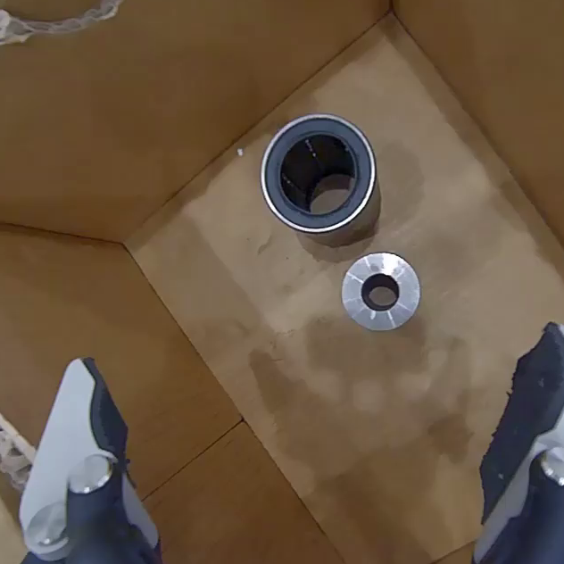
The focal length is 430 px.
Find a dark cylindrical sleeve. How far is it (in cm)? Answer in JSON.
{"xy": [317, 174], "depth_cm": 23.7}
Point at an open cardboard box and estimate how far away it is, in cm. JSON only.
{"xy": [45, 59], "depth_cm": 13.7}
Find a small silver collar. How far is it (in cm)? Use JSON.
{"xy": [382, 293], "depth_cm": 21.6}
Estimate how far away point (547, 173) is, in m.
0.198
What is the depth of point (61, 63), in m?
0.142
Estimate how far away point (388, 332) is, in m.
0.256
